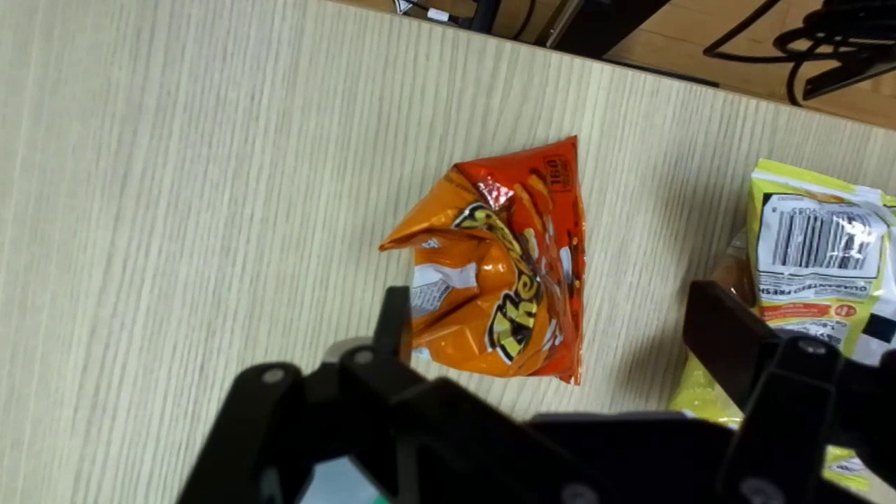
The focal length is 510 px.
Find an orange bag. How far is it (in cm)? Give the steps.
Pixel: (503, 272)
Endpoints: (479, 159), (486, 375)
Span in pixels = √((486 − 479)² + (375 − 159)²) = 216 px
True span ≈ 8.7 cm
Distance from the camera = focal length × true span ÷ span in pixels = 510 × 8.7 ÷ 216 = 20.5 cm
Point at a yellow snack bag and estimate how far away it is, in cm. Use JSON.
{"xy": [820, 244], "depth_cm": 20.2}
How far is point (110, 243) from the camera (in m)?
0.243
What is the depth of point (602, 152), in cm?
25.2
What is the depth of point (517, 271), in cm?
20.0
